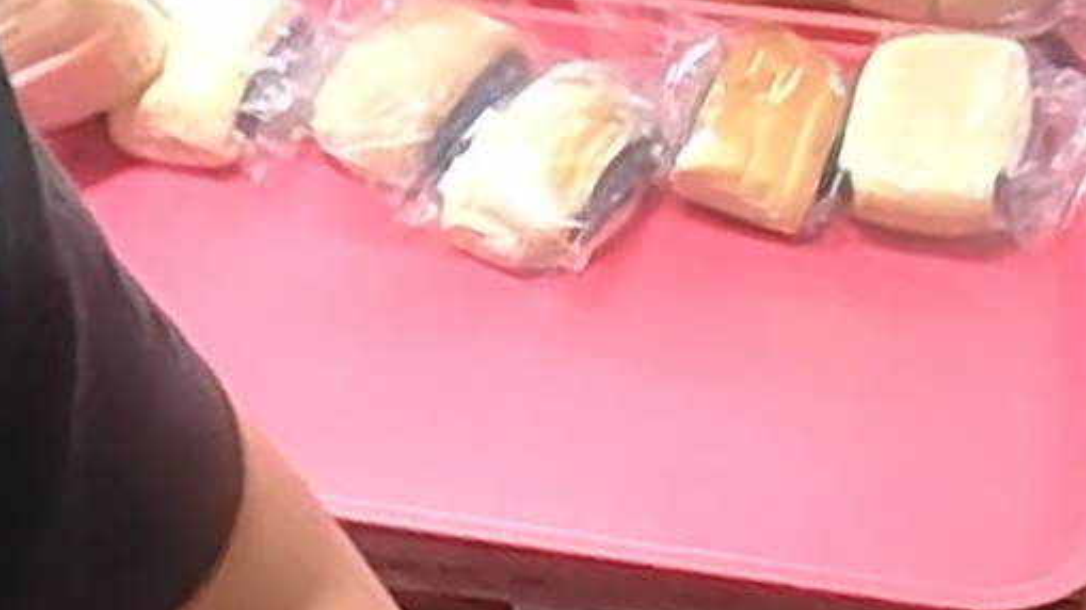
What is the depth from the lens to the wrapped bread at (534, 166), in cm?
62.6
